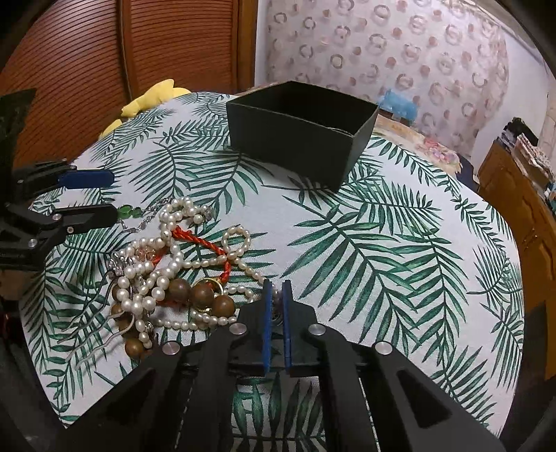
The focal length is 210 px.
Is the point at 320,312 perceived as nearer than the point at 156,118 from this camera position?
Yes

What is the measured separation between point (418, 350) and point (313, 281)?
0.090 metres

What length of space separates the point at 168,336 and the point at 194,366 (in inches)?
2.31

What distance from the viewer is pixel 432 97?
3.867 feet

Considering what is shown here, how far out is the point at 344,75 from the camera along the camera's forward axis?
4.916ft

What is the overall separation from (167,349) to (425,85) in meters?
2.144

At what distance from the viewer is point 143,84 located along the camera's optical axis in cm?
64.2

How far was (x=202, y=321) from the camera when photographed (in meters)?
0.113

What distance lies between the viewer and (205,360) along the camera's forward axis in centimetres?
6.0

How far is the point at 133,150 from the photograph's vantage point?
0.231 metres

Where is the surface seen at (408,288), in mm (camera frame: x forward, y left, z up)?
(132, -96, -39)

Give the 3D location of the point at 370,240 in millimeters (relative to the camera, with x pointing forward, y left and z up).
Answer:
(156, -72, -5)

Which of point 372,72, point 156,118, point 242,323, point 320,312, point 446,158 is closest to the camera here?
point 242,323

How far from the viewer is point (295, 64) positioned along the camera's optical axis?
1.622 metres

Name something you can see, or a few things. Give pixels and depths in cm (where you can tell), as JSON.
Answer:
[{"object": "thin silver hair fork", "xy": [94, 334]}, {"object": "open black box", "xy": [299, 139], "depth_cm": 16.8}, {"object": "twisted red cord", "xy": [209, 243]}, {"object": "palm-leaf cloth", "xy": [382, 243], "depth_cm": 15.4}]

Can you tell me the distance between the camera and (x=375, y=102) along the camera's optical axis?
1.533m

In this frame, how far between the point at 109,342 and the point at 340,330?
0.153 meters

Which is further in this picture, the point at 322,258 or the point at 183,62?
the point at 183,62
